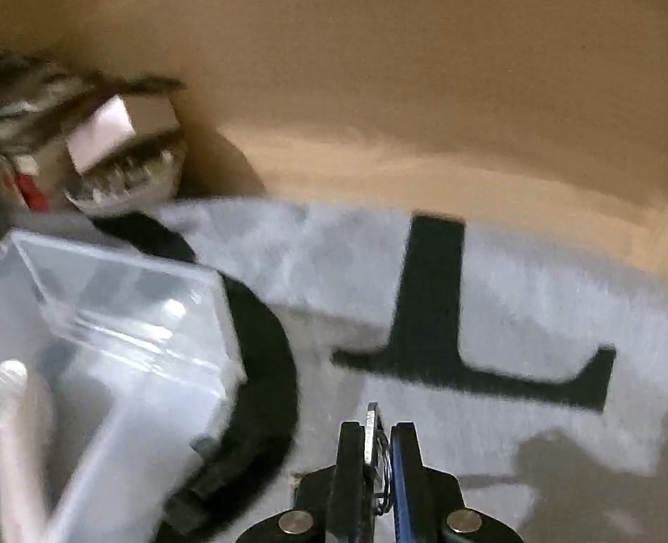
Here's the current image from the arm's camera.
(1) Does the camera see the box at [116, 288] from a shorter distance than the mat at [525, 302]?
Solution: Yep.
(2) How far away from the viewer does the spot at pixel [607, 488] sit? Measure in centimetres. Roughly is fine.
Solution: Roughly 17 cm.
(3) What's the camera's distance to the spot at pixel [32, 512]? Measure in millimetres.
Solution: Roughly 144 mm.
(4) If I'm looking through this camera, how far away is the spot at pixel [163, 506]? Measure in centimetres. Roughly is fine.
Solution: Roughly 16 cm.
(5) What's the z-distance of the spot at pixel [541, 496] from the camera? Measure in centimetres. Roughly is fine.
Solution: Roughly 17 cm.
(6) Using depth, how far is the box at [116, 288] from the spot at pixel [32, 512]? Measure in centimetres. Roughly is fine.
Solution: Roughly 12 cm.
